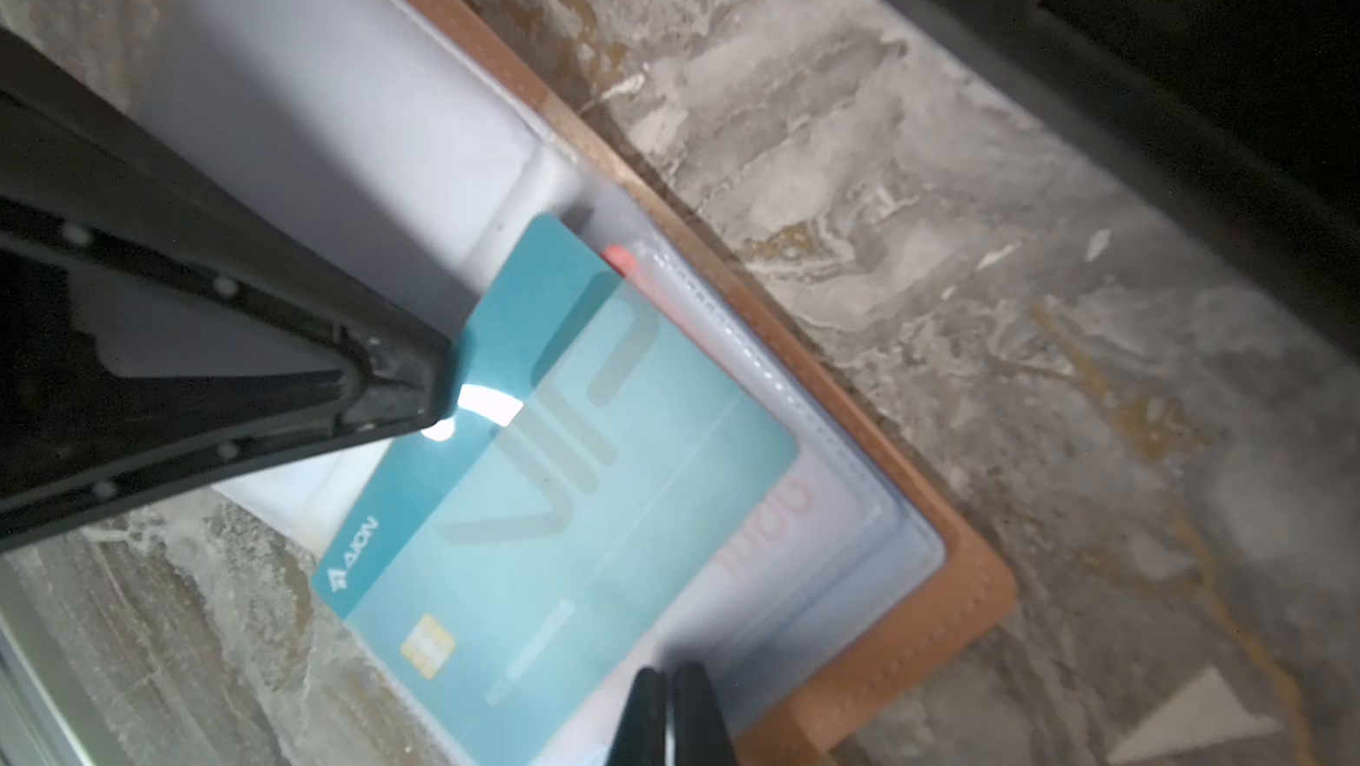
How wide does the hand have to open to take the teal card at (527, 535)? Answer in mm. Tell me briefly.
About 48 millimetres across.

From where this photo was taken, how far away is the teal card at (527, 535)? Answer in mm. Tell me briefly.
99 millimetres.

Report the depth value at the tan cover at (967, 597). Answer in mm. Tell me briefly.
That's 86 millimetres.

